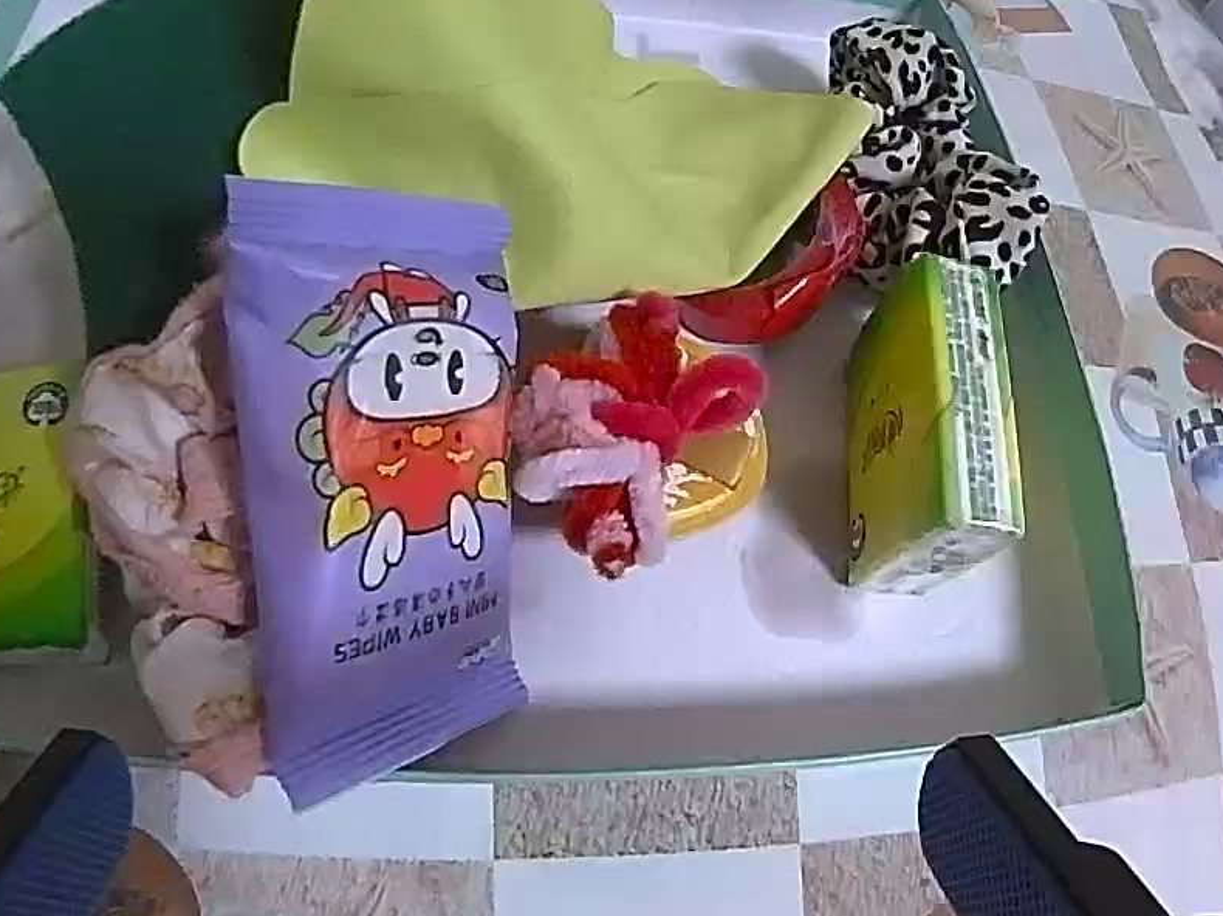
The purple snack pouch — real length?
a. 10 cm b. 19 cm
a
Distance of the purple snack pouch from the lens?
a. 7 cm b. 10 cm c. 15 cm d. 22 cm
c
